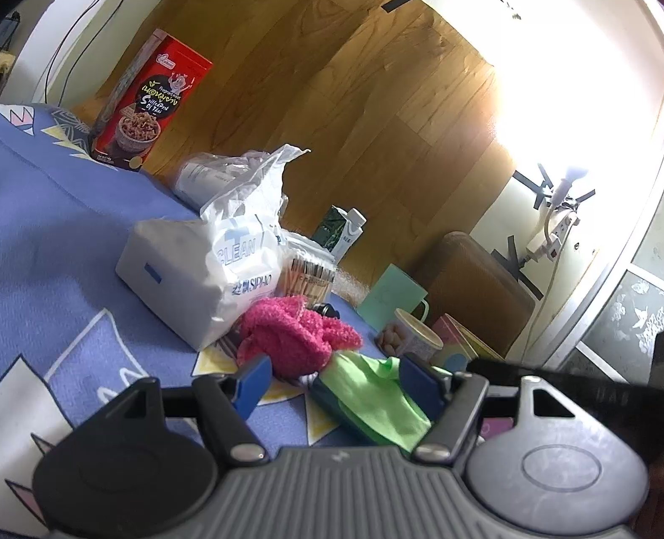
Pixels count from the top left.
[request] Judging from the image, how far is the spot at 201,177 from the spot at 308,130 in inches? Answer in JSON.
[reply] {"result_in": 7.8}
[request] Judging from the image, how far is the spot at 303,62 from the spot at 329,361 in inches? Answer in JSON.
[reply] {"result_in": 18.6}
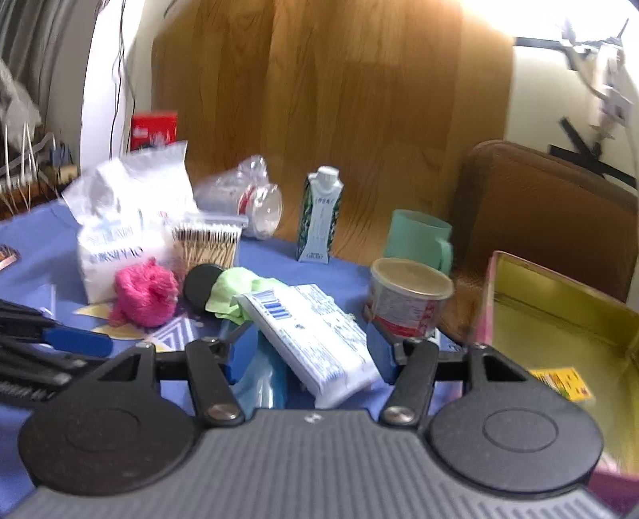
[request] Judging from the image, how far is the spot at 277,262 from the spot at 550,340 in inches? Answer in JSON.
[reply] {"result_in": 15.0}
[request] Judging from the image, how far is the spot at 215,96 from the spot at 382,246 in inches? Answer in JSON.
[reply] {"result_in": 17.6}
